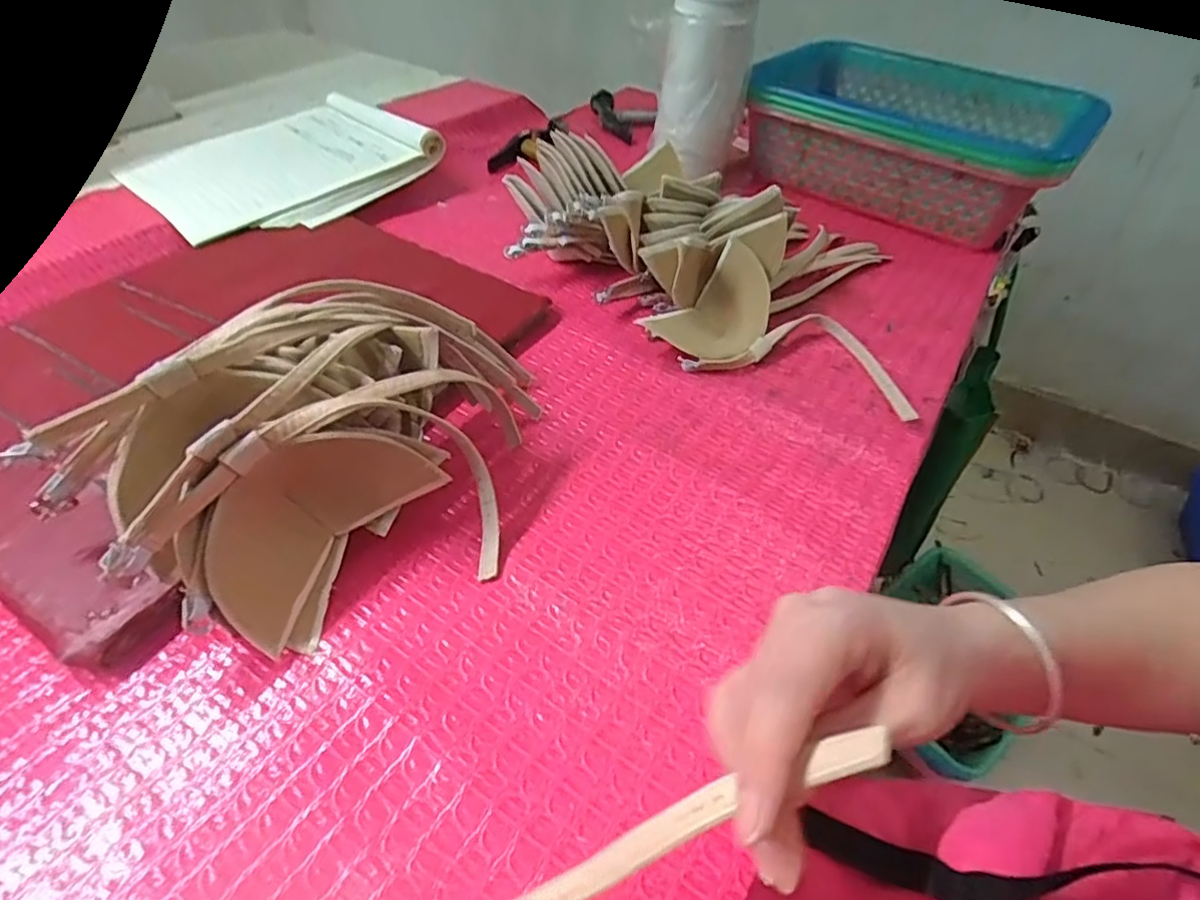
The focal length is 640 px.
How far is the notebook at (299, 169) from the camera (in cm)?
68.0
